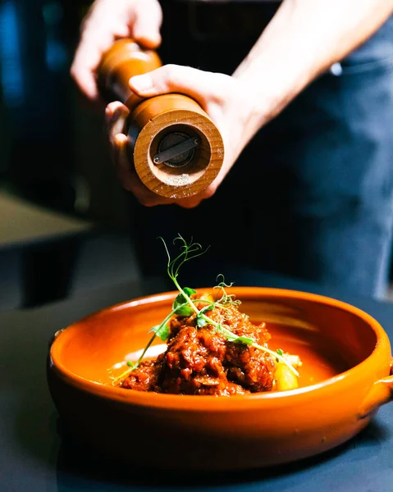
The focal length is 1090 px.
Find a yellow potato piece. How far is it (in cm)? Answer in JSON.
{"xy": [285, 378], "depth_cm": 69.5}
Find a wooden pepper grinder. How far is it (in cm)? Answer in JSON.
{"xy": [162, 126], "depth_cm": 66.6}
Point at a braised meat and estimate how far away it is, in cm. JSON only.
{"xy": [207, 359], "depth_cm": 66.1}
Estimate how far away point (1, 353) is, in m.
0.821
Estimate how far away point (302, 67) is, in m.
0.816
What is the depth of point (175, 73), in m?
0.700
